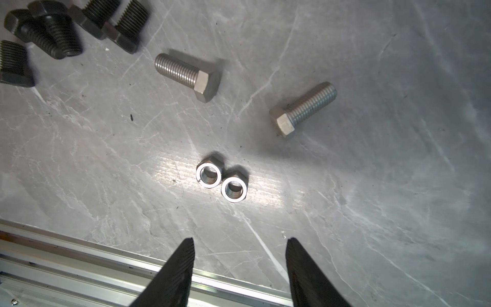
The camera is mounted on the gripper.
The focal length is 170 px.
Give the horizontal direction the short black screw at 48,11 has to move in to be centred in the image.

right

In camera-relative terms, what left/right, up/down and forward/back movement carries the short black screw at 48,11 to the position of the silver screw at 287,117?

7.1 inches to the right, 3.0 inches down and 0.2 inches back

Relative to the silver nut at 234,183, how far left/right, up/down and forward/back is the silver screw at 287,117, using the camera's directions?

1.6 inches to the right, 2.1 inches up and 1.7 inches back

